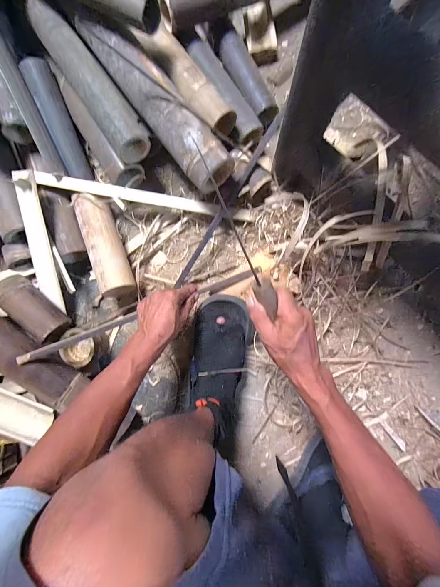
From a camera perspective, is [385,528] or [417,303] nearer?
[385,528]

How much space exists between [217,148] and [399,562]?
605mm

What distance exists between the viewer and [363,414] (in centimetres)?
57.4

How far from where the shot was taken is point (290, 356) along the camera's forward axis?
14.41 inches

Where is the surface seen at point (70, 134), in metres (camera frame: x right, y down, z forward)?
(-0.327, -0.346, 0.597)

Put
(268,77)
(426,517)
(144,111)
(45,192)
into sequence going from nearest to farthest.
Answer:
(426,517) → (144,111) → (45,192) → (268,77)

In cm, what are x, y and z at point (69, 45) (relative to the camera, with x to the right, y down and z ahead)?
(-28.9, -47.6, 52.5)

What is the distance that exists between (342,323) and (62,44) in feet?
2.583

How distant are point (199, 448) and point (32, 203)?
53.3 cm

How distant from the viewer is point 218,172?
1.809 feet

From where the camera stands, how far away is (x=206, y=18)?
1.949 feet

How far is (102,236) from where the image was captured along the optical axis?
1.836 feet

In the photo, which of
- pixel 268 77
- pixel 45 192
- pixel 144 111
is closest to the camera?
pixel 144 111

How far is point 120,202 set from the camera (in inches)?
24.80

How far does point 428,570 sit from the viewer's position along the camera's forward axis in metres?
0.271

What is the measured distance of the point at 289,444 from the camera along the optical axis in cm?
57.8

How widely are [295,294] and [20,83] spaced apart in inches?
27.36

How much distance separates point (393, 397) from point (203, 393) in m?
0.399

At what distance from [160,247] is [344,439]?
490 mm

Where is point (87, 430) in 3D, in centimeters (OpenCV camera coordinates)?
(-16.4, 16.9, 33.8)

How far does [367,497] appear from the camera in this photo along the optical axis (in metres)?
0.310

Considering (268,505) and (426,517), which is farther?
(268,505)

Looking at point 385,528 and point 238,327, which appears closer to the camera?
point 385,528
